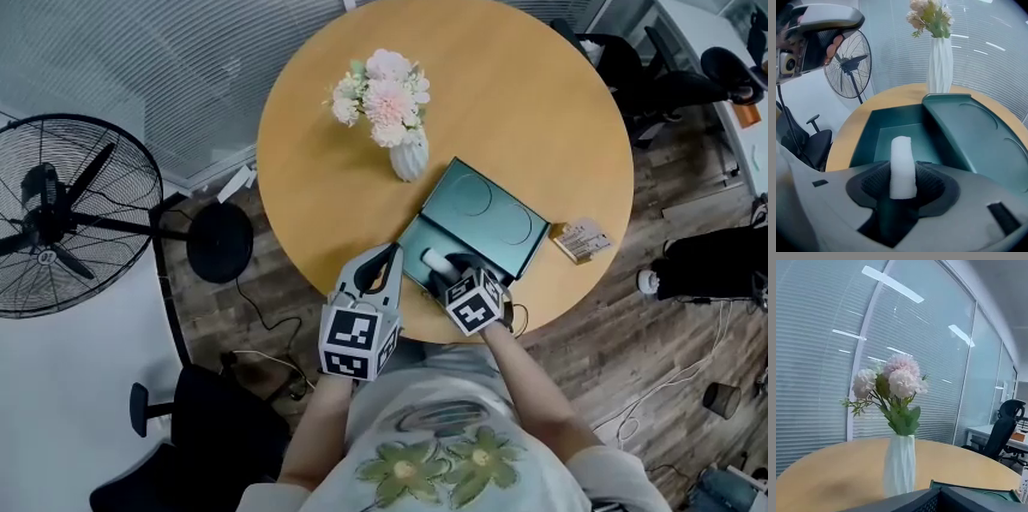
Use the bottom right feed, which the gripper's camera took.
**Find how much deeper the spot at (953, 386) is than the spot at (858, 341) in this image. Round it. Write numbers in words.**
Fifty-two centimetres

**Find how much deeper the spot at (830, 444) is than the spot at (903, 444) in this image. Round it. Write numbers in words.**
Forty-seven centimetres

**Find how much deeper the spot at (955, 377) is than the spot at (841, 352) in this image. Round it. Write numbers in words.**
Fifty-eight centimetres

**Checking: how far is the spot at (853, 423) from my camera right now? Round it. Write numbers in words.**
Seventy-eight centimetres

